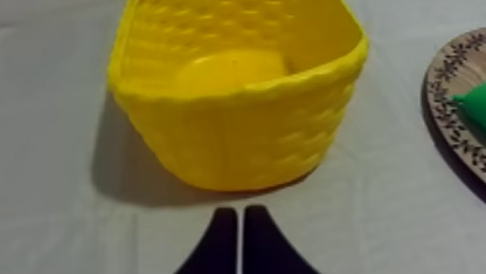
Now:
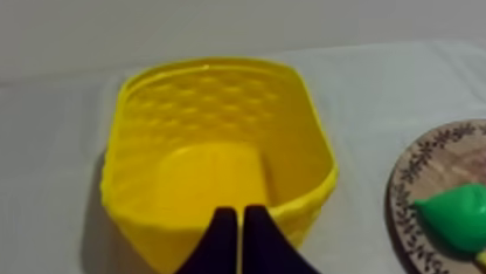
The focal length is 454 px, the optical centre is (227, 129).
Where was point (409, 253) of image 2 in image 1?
[454, 147]
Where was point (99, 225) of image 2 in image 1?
[113, 136]
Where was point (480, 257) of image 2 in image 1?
out of view
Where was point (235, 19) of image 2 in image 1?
out of view
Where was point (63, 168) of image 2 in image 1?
[75, 89]
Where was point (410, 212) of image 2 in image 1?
[450, 108]
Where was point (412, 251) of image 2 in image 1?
[457, 145]
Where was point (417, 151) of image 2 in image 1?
[451, 53]
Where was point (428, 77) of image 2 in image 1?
out of view
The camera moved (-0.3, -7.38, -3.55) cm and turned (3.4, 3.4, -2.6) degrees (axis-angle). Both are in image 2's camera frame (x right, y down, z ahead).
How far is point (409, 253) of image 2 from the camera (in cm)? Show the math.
In image 1: (454, 147)
Lens distortion: too large to triangulate
Depth ≈ 40.3 cm
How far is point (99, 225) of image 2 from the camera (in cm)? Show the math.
In image 1: (113, 136)
Lens distortion: too large to triangulate
Depth ≈ 46.5 cm
